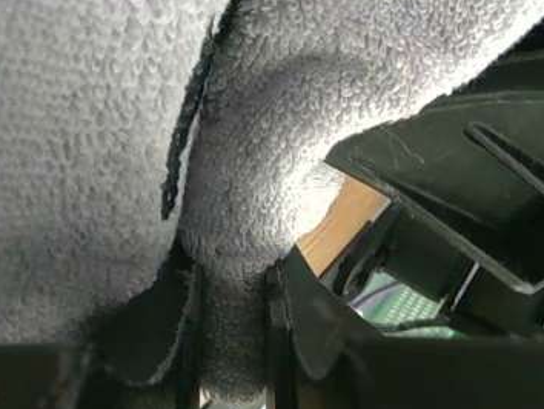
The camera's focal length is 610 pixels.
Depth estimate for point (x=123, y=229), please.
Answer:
approx. 11.8 cm
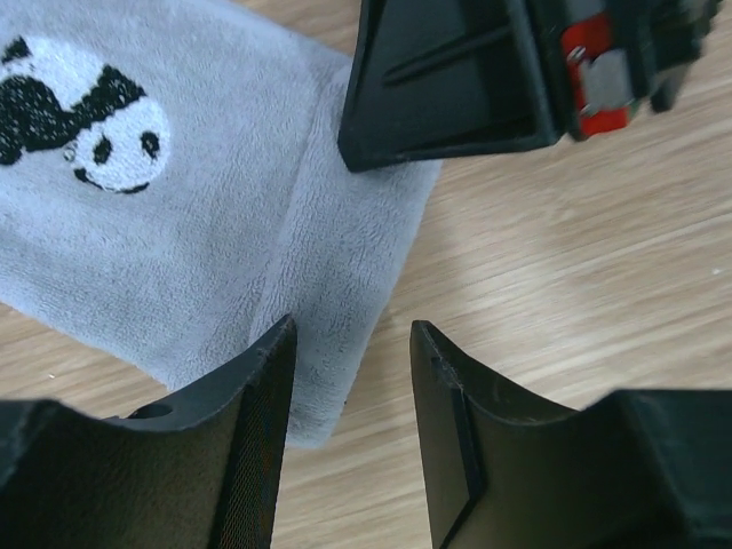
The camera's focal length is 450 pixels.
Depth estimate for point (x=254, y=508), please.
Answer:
approx. 9.2 cm
